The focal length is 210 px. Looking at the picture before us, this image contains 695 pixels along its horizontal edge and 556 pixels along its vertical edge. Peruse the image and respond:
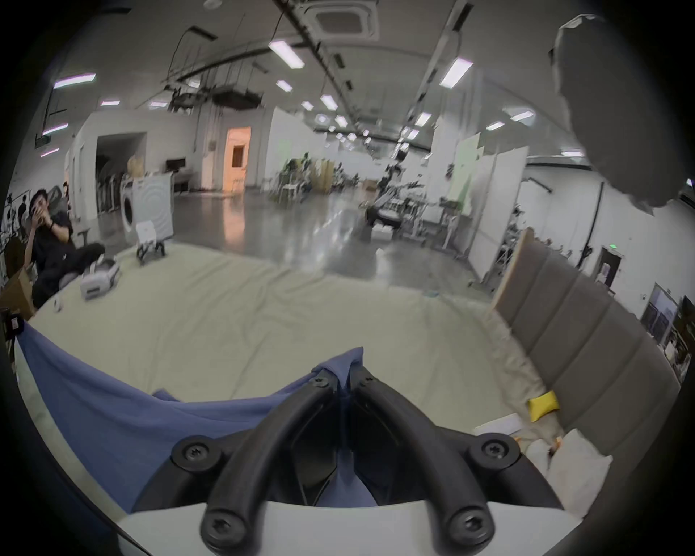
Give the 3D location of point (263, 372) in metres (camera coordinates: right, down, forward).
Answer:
(-0.184, 0.206, 0.397)

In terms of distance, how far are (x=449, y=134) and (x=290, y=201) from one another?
457.9 centimetres

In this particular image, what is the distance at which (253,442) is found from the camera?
47 mm

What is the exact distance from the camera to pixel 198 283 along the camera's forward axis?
0.621 metres

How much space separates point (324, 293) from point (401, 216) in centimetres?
340.3

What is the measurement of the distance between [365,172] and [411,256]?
435.5 cm

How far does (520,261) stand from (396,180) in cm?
321.2

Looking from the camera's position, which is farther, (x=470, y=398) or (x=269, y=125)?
(x=269, y=125)

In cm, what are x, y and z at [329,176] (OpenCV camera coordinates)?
(-55.7, -323.2, 597.4)

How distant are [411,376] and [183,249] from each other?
3.686 feet

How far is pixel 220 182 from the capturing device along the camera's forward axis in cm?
569.8

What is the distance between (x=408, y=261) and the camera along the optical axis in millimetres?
2599

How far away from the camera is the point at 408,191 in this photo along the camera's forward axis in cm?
367.3

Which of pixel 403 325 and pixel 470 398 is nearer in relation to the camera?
pixel 470 398

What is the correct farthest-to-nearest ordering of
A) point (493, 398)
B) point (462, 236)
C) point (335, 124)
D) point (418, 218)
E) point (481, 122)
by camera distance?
point (335, 124) → point (481, 122) → point (418, 218) → point (462, 236) → point (493, 398)

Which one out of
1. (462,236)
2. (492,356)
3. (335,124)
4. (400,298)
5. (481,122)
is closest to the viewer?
(492,356)

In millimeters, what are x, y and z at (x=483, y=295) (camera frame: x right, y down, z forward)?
(1542, 198, 2016)

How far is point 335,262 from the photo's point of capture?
220.9 cm

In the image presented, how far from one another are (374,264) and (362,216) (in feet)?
8.513

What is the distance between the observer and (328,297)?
2.277 ft

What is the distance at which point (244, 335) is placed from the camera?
47.6cm

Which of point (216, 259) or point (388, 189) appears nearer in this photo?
point (216, 259)

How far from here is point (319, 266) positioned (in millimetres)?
2098
